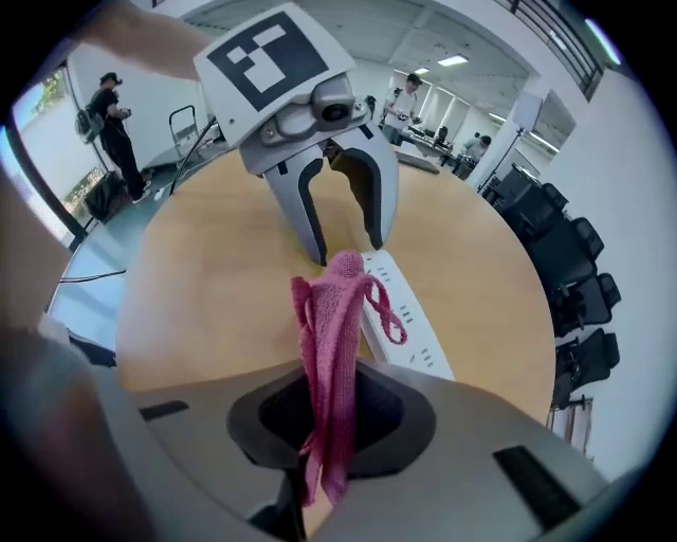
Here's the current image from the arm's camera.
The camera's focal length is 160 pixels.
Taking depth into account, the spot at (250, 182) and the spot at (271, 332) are 24 cm apart.
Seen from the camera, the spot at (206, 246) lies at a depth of 16 cm.
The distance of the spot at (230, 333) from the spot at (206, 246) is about 11 cm.
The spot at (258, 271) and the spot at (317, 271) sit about 6 cm from each other.
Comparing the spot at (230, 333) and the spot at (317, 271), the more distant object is the spot at (317, 271).
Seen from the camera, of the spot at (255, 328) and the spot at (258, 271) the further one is the spot at (258, 271).
